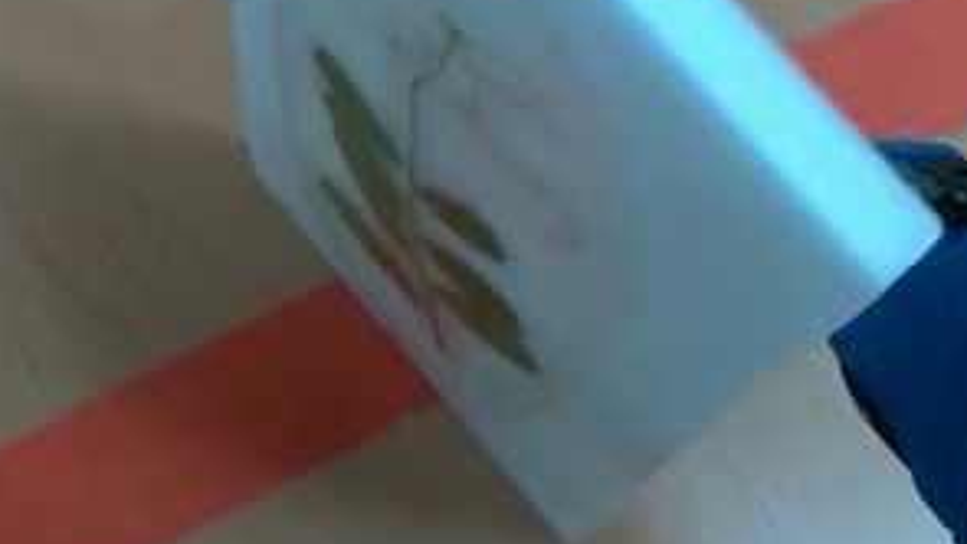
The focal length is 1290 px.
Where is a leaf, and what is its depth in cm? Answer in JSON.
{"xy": [470, 299], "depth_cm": 12.5}
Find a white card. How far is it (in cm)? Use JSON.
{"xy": [535, 136], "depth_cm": 8.9}
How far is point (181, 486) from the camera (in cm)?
15.7
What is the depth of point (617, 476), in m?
0.12
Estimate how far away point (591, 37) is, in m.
0.07
